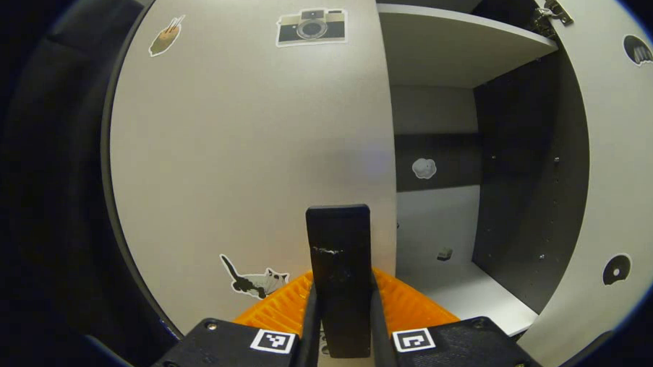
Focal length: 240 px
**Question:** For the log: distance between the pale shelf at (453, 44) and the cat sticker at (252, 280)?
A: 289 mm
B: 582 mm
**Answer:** A

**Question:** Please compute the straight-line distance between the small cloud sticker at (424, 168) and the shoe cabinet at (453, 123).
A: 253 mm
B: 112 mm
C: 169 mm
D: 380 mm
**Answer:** B

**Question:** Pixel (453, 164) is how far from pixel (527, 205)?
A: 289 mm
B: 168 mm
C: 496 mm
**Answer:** B

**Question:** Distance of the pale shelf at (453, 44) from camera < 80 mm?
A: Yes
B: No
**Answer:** B

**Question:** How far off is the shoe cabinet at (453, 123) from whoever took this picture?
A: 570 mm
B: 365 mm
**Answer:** B

